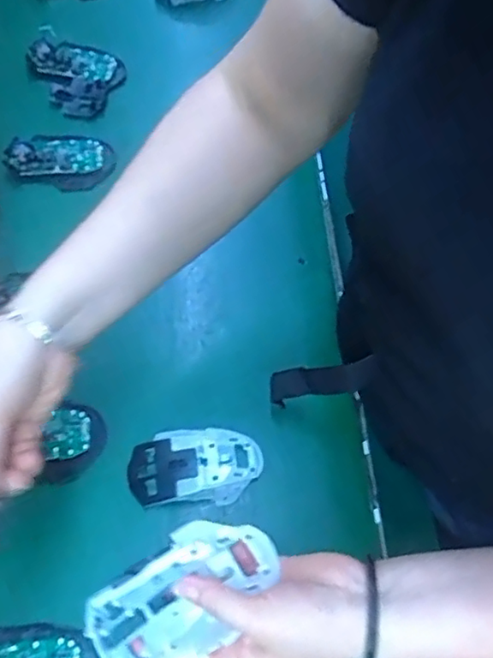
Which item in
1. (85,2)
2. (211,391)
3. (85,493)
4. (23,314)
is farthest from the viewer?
(85,2)

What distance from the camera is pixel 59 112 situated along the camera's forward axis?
71.6cm

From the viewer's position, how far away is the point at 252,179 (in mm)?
398

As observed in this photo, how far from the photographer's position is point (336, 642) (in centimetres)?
31.1

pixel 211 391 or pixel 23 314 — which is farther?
pixel 211 391

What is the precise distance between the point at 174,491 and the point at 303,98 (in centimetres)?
32.2

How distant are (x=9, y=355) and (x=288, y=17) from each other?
0.819ft

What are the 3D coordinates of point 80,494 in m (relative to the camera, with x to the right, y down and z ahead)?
(-0.149, 0.149, 0.530)

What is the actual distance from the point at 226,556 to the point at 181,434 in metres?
0.173

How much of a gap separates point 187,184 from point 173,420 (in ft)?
0.884

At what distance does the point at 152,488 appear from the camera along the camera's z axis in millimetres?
510

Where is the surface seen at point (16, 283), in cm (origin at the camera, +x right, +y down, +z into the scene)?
(-23.3, -4.5, 61.2)

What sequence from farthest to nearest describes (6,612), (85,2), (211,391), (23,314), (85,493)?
(85,2), (211,391), (85,493), (6,612), (23,314)

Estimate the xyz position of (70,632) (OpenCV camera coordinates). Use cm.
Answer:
(-14.2, 24.7, 47.6)

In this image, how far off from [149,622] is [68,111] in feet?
1.916

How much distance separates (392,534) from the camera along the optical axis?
1.679 ft

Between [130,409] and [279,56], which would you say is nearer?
[279,56]

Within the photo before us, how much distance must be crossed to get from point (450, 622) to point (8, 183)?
0.607m

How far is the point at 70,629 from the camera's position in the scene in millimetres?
478

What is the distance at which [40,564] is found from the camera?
50.0 centimetres

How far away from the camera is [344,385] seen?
1.473ft

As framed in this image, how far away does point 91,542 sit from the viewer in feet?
1.700

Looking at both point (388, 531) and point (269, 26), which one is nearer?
point (269, 26)
